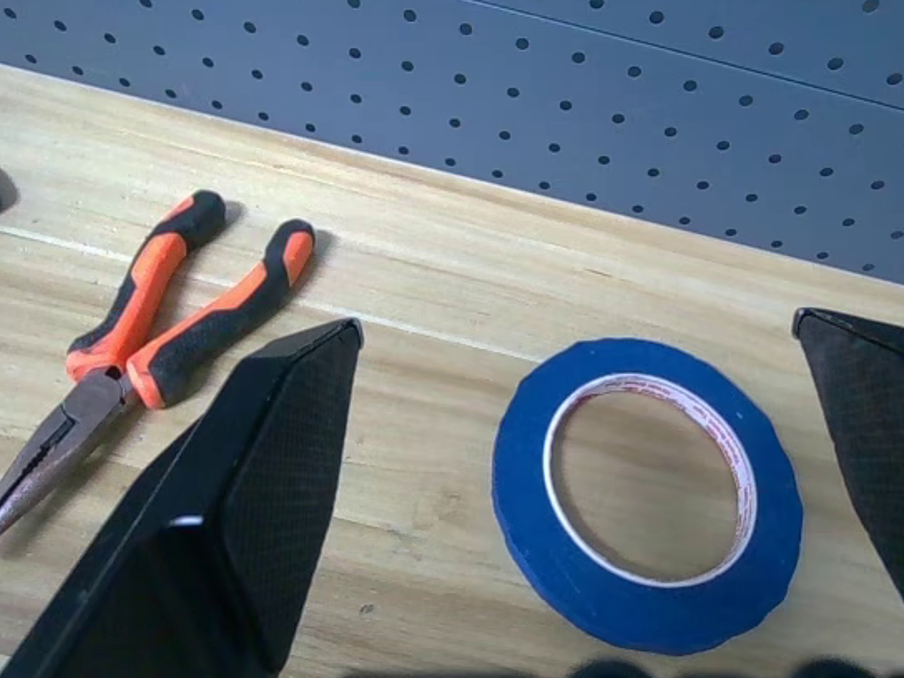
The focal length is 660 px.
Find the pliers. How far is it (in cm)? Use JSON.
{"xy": [117, 371], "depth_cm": 22.1}
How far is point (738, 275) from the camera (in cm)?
31.4
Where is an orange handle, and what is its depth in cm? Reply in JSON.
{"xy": [162, 368], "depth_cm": 21.9}
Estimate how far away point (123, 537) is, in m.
0.06
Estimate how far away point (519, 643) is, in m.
0.20
